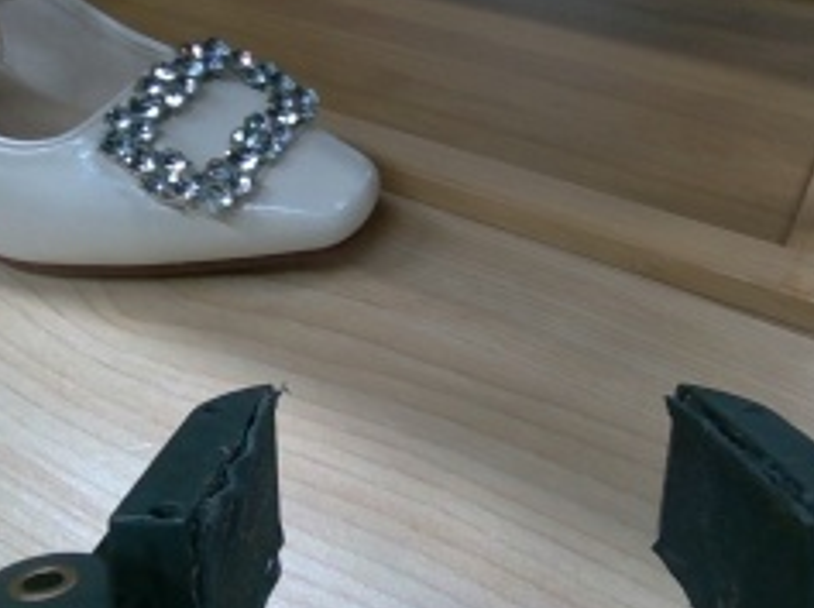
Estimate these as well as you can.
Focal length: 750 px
**Viewed in portrait after an anticlockwise quarter-turn, does the rhinestone buckle @ 194,187 lie toward the bottom or top? Format: JSON**
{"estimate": "bottom"}

**If I add a logo on one half, which half keeps it off the white slingback sandal @ 111,152, left or right? Format: JSON**
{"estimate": "right"}

